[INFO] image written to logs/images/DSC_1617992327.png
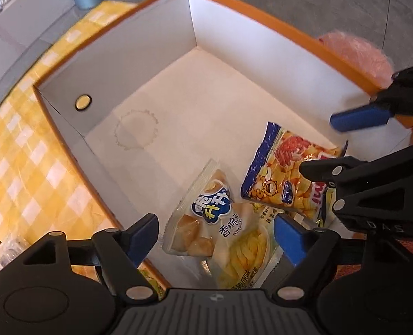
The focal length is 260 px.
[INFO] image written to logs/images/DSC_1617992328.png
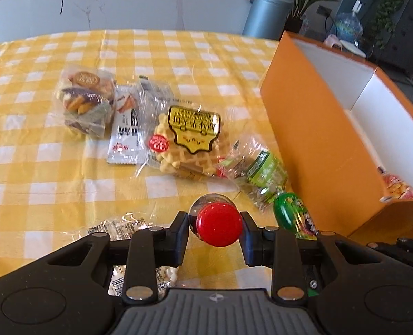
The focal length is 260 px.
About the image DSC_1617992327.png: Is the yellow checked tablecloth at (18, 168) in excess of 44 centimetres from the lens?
No
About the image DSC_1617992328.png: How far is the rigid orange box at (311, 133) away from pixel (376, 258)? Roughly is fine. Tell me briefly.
Just about 21 centimetres.
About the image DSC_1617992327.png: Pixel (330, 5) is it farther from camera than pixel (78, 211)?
Yes
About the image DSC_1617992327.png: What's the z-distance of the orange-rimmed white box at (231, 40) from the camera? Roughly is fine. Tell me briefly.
Somewhere near 28 centimetres.
